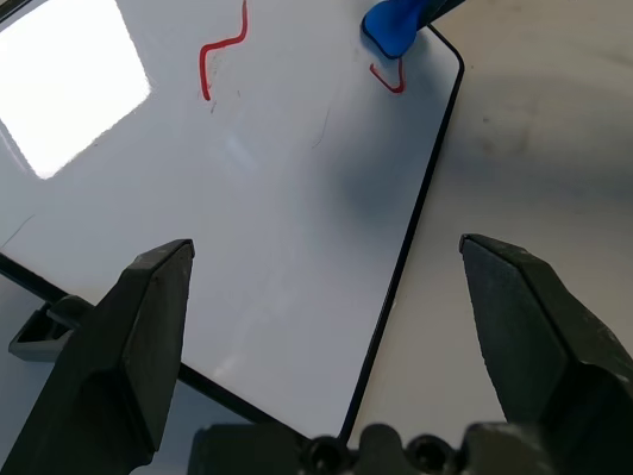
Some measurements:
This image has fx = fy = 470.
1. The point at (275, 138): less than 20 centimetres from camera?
yes
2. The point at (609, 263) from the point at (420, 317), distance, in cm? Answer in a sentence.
A straight line from the point at (609, 263) to the point at (420, 317) would be 4.5 centimetres long.
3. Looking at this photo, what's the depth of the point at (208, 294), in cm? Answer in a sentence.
In this image, the depth of the point at (208, 294) is roughly 7.4 centimetres.
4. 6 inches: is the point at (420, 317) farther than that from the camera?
no
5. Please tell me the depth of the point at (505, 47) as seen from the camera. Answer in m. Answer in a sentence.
The point at (505, 47) has a depth from the camera of 0.158 metres.
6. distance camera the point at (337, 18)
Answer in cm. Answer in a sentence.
From the viewpoint of this photo, the point at (337, 18) is 11.8 centimetres away.
